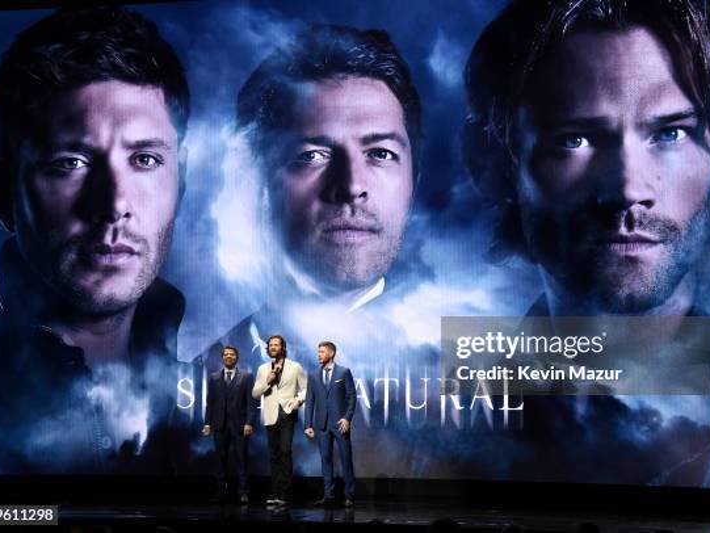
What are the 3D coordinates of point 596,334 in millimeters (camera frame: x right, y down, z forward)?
(1981, 555, 10229)

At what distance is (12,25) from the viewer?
38.7 ft

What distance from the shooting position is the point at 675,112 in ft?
32.9

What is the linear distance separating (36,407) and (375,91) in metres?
4.20

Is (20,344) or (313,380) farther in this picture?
(20,344)

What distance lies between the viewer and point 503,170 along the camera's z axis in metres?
10.5

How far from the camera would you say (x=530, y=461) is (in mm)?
10313

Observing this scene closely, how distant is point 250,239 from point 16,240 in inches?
89.6

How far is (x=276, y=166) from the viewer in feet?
36.0

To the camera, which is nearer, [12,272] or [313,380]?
[313,380]

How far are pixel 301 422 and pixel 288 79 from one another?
3.01 m

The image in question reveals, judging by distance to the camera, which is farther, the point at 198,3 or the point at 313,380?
the point at 198,3

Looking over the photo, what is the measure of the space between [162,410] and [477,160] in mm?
3557

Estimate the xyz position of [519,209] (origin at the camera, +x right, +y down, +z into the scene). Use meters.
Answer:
(1.38, -0.48, 10.46)

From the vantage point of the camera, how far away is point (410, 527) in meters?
8.21

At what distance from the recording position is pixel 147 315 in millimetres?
11310

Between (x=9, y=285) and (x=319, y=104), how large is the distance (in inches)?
132

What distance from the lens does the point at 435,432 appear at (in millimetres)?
10587

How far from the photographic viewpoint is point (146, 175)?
11.3 m

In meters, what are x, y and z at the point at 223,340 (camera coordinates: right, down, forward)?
(-1.16, 0.66, 11.05)

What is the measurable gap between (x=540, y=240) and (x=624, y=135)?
1.10 m
